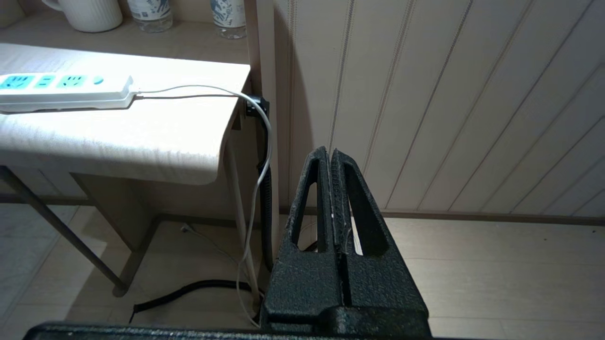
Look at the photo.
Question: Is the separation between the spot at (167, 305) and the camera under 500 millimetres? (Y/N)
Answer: N

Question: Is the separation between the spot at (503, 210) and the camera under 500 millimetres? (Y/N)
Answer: N

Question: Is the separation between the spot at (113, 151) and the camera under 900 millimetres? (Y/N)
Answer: Y

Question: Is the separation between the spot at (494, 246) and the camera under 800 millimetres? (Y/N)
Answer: N

